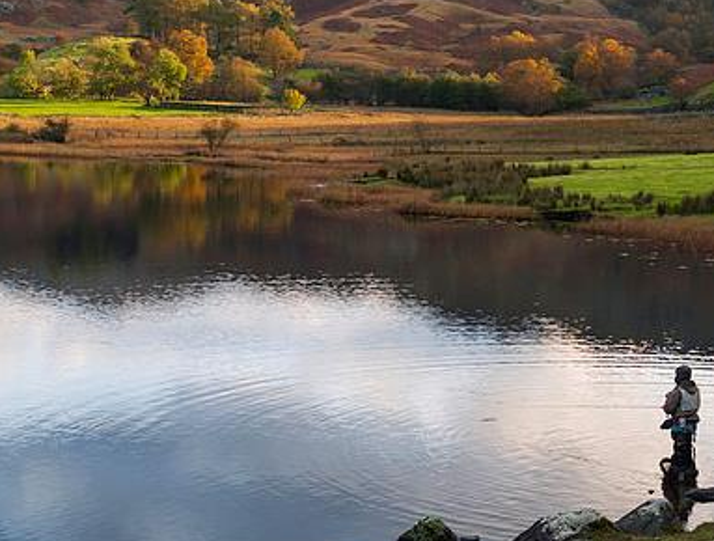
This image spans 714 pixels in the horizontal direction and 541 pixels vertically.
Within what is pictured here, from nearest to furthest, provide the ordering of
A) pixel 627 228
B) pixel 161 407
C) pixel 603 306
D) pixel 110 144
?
pixel 161 407 → pixel 603 306 → pixel 627 228 → pixel 110 144

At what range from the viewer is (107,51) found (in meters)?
67.8

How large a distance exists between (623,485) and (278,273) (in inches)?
896

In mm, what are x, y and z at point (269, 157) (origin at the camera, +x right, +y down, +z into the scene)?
(-5338, -6879, 75864)

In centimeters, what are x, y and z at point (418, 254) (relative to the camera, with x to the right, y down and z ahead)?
(229, -59, 4634)

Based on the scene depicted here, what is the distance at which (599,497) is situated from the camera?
69.1 feet

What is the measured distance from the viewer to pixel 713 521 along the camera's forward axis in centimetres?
1935

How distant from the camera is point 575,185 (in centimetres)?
5882

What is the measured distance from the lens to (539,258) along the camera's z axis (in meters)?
44.9

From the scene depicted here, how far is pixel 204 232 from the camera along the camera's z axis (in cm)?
5148

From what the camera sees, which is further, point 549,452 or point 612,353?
point 612,353

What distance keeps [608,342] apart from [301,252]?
17153mm

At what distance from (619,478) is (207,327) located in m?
15.3

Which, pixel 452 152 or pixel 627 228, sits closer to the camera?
pixel 627 228

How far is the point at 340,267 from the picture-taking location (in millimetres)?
43881

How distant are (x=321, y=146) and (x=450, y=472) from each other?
187 feet

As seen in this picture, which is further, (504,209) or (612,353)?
(504,209)

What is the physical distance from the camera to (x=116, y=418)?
26.1 meters

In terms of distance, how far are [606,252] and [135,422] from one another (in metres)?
24.7

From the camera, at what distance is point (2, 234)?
4846cm

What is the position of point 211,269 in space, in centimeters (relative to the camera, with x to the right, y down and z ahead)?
(-508, -4, 4377)

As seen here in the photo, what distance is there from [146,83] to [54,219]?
24.5 meters

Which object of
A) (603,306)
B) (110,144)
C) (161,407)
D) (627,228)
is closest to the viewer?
(161,407)
